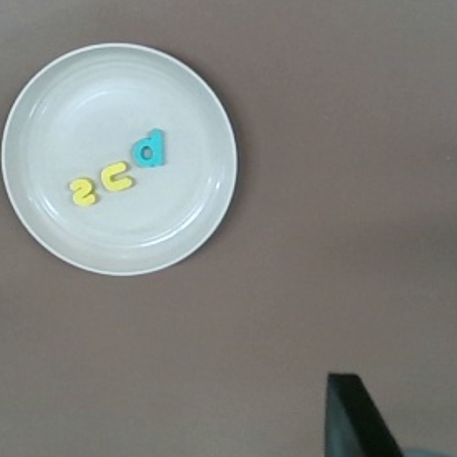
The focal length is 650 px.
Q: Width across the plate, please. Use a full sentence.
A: The plate has a width of 19.9 cm.
